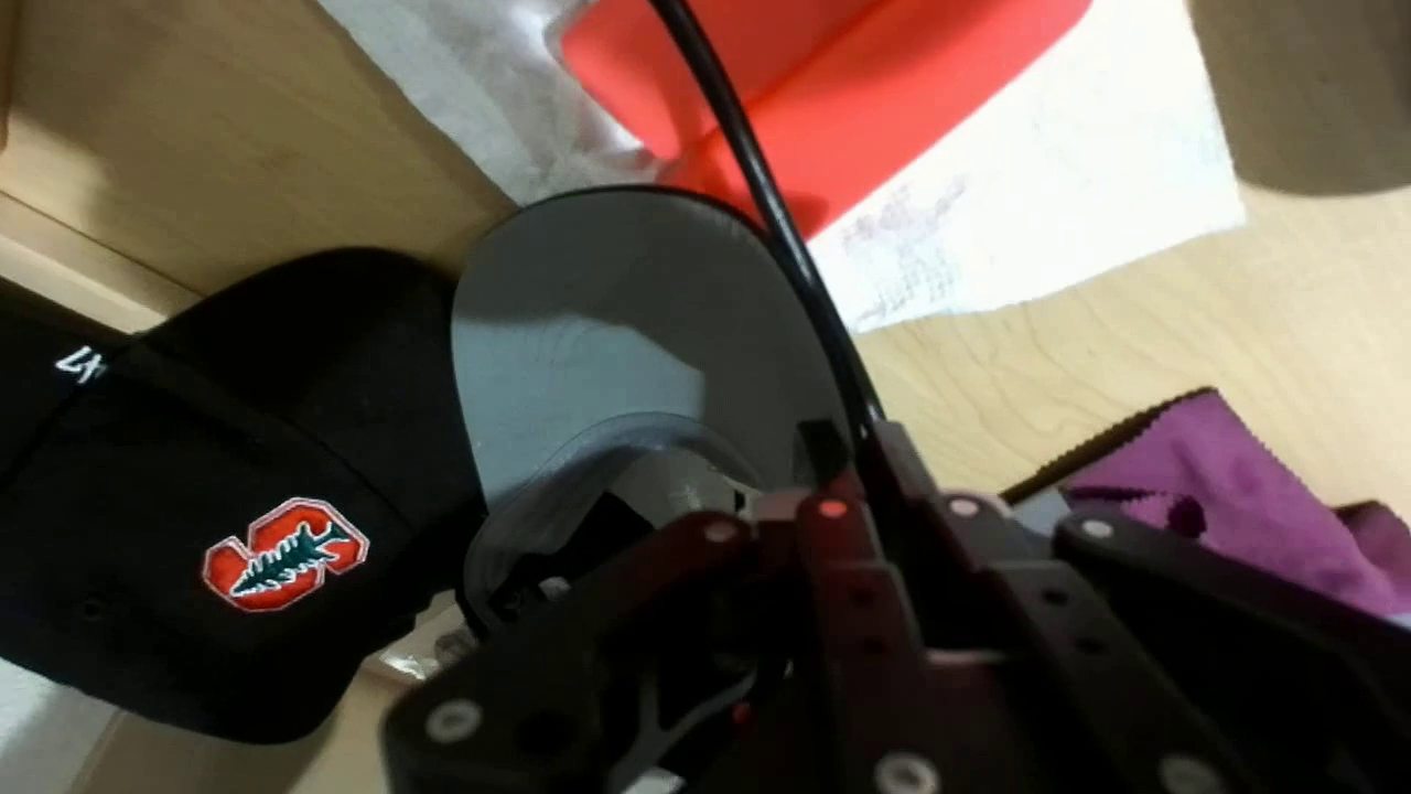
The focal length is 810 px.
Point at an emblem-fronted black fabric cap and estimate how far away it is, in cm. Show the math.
Location: (243, 505)
Endpoints: (241, 282), (241, 740)
Size in the image = 740 − 282 = 458 px
Real size ≈ 16.7 cm
Distance from the camera = focal length × real size ÷ size in the image = 810 × 16.7 ÷ 458 = 29.5 cm
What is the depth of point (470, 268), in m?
0.243
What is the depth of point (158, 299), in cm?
28.4
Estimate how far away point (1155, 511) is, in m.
0.314
